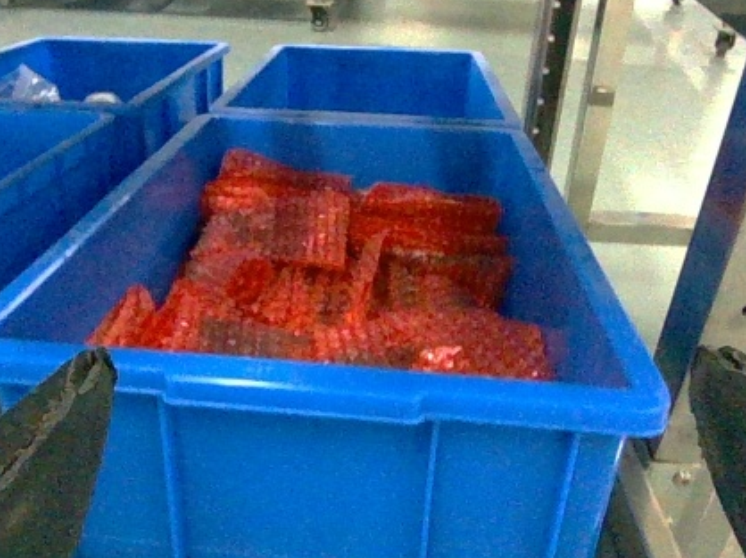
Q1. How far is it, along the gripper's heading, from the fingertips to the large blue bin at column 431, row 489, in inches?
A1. approx. 6.4 in

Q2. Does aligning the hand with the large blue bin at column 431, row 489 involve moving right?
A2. yep

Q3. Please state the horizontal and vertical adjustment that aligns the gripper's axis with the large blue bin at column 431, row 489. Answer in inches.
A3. right by 1.5 in, down by 8.8 in

